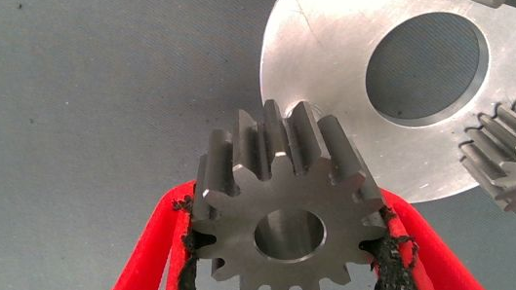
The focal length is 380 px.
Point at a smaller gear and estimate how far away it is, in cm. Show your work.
Position in the image: (507, 153)
Endpoints: (506, 107), (506, 210)
Size in pixels = 210 - 107 = 103 px
Actual size ≈ 4.3 cm
Distance from the camera = focal length × actual size / size in pixels = 380 × 4.3 / 103 = 15.9 cm
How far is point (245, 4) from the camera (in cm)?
15.1
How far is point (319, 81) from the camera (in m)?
0.159
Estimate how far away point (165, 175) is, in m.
0.188
